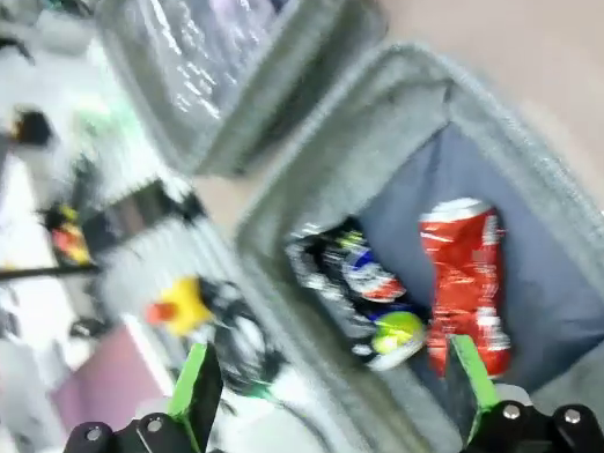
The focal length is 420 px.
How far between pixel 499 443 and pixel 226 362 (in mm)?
586

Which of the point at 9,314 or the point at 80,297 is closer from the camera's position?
the point at 80,297

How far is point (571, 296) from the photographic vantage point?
24.6cm

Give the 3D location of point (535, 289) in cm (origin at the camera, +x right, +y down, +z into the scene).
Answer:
(16.5, 4.4, 26.3)

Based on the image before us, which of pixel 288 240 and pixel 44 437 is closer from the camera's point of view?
pixel 288 240

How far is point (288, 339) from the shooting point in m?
0.30

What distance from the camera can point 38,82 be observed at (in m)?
0.68

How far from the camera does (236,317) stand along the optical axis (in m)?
0.61

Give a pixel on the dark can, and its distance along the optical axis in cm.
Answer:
[350,280], 30.1 cm

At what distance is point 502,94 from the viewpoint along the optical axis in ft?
0.92

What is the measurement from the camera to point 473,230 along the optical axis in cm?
25.7

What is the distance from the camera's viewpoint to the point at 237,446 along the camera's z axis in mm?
479

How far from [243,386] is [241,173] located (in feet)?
1.10

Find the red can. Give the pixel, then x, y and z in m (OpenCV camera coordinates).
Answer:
[465, 284], at (0.110, 0.039, 0.266)

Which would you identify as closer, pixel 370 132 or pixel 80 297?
pixel 370 132

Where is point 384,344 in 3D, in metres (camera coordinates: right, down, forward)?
(0.057, 0.082, 0.278)

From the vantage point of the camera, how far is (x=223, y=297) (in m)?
0.64

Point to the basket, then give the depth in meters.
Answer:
[332, 151], 0.333 meters

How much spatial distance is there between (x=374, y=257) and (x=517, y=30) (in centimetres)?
21.9

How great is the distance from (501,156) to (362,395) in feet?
0.67
